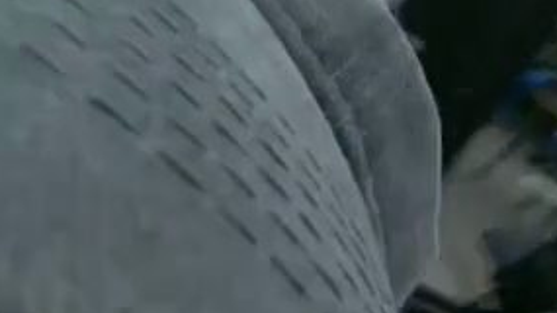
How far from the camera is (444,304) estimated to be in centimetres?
92.4

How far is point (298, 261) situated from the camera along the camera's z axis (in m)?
0.066

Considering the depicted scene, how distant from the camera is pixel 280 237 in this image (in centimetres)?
6.6

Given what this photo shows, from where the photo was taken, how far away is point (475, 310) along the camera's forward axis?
92.5 centimetres

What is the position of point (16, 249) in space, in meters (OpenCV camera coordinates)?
(-0.020, 0.007, 0.050)

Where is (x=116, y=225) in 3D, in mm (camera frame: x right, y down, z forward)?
(-14, 6, 56)

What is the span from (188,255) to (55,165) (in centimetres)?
1.4

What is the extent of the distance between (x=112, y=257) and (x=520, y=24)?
2.434 ft

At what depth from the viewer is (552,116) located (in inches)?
168.00

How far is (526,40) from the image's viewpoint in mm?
718

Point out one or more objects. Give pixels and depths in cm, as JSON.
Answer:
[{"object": "grey cloth", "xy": [69, 163], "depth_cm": 5.7}]

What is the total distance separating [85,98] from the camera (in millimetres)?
62

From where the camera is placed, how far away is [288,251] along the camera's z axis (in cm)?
6.6
